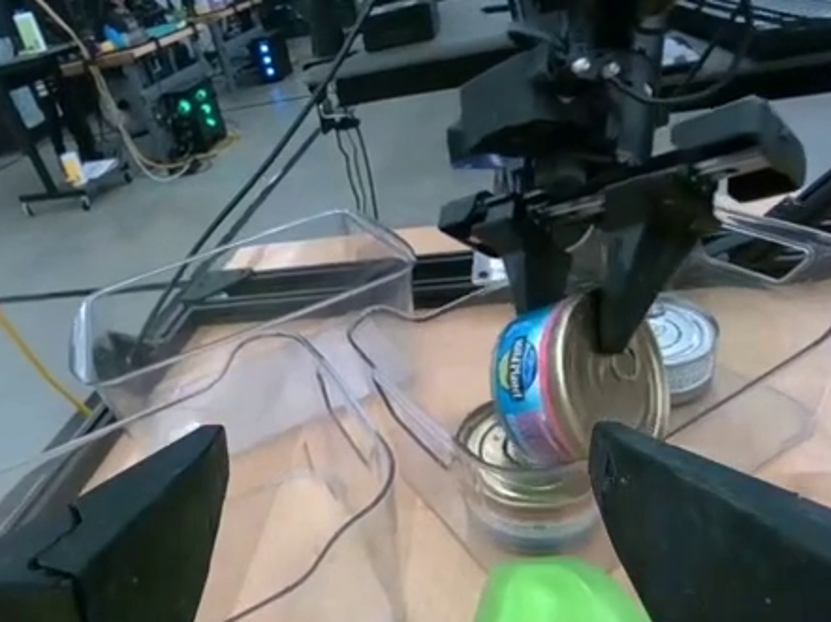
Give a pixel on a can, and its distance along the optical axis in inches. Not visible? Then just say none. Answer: [523, 466], 11.8 in
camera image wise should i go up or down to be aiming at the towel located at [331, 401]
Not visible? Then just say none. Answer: none
